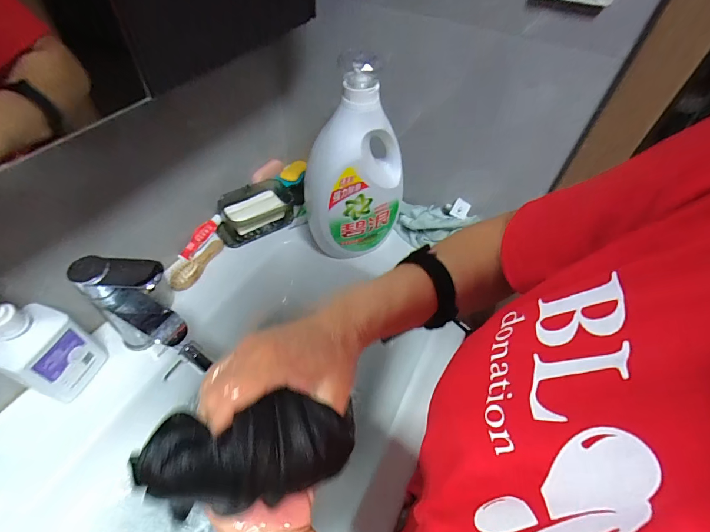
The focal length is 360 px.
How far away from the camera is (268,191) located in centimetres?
71.7

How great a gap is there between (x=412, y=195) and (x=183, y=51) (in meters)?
0.538

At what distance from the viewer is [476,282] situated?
0.338m

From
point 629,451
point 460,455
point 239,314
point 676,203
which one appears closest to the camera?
point 629,451

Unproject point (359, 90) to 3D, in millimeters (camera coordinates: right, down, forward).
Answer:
(6, -229, 465)

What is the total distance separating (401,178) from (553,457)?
49.5 centimetres

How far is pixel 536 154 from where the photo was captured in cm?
61.1

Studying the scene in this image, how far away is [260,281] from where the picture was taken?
0.681 metres

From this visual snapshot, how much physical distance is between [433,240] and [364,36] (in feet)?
1.251

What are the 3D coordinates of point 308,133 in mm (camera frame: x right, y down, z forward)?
(-115, -326, 879)

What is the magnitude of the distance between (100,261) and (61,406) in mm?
222

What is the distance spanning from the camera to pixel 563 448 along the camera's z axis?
7.08 inches

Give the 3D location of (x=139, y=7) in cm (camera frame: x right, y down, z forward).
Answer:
(-37.1, -44.5, 61.4)

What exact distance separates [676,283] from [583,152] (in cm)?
43.4

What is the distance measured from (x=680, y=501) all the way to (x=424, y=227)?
564 millimetres

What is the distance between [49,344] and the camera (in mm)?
428

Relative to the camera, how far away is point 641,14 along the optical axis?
0.422 meters

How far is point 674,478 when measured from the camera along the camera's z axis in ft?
0.448

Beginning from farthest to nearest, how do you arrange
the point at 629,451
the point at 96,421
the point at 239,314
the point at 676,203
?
the point at 239,314
the point at 96,421
the point at 676,203
the point at 629,451

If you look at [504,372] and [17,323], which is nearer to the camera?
[504,372]

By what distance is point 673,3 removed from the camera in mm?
387

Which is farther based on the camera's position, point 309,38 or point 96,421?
point 309,38
